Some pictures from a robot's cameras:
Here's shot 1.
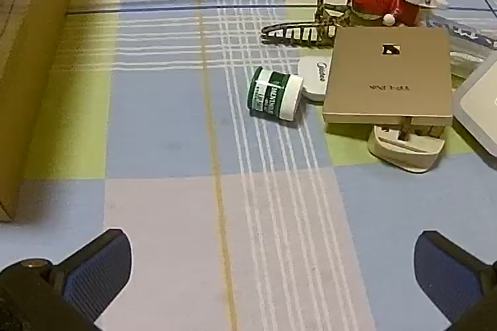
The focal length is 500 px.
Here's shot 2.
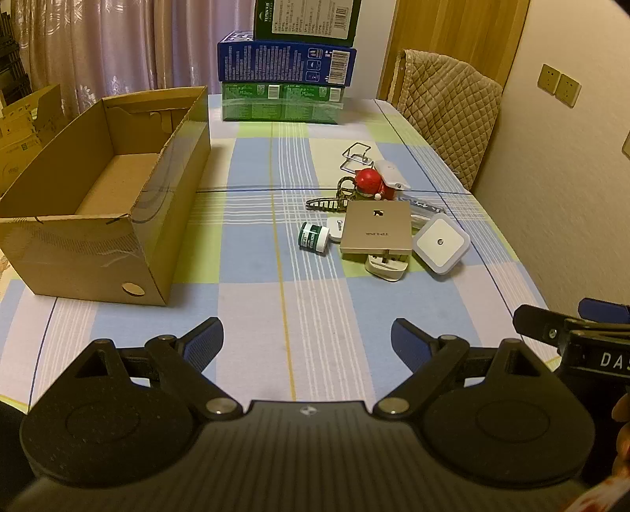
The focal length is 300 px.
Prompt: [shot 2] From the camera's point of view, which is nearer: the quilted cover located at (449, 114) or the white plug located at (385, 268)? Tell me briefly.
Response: The white plug is nearer the lens.

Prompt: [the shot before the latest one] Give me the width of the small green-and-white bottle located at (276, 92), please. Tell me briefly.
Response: About 3.7cm, judging by the image.

